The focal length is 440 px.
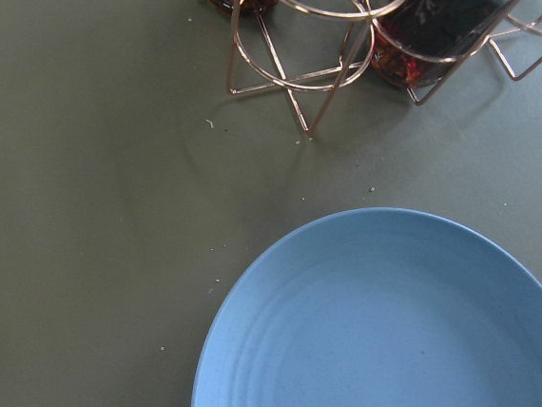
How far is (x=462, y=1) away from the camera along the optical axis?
0.245 meters

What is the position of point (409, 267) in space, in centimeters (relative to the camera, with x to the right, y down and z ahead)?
(8.6, 4.0, 27.5)

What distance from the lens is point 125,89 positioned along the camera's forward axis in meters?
0.294

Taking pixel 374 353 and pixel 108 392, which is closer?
pixel 108 392

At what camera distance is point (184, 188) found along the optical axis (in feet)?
0.915

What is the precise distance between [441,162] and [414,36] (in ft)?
0.288

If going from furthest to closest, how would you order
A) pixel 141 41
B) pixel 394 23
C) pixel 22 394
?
pixel 141 41
pixel 394 23
pixel 22 394

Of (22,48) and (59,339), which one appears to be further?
(22,48)

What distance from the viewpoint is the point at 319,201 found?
0.291m

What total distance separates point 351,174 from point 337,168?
1.0 centimetres

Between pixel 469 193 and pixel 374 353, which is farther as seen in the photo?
pixel 469 193

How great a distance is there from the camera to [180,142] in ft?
0.946

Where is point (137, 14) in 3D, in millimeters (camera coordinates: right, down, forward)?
(-95, -135, 315)

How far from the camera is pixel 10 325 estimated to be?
0.238 metres

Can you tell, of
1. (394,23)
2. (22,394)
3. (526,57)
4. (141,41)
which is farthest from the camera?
(526,57)

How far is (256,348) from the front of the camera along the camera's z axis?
0.244 metres

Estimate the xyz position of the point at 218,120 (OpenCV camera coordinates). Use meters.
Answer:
(-0.036, -0.056, 0.298)

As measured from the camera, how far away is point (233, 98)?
30.5 cm

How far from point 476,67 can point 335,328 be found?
9.16 inches

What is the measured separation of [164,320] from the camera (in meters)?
0.252

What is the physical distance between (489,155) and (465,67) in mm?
75

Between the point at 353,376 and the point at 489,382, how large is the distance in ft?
0.270

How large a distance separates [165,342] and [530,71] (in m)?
0.336
